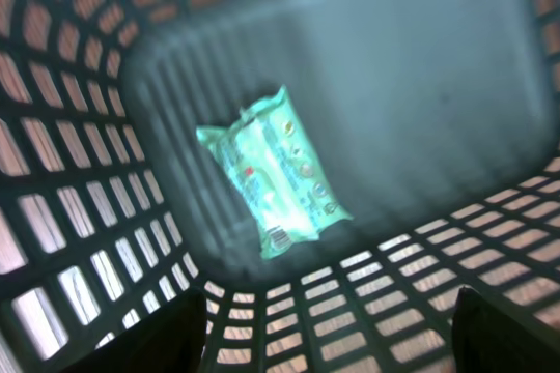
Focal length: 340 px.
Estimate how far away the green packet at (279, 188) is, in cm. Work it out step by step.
Physical span ≈ 12.5 cm
Endpoints: (240, 111), (306, 240)
Apparent span = √((306 − 240)² + (240 − 111)²) = 145 px
Depth = focal length × physical span ÷ apparent span = 340 × 12.5 ÷ 145 = 29.3 cm
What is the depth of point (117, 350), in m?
0.06
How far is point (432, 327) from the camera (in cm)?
19.3
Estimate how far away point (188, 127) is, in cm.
28.3
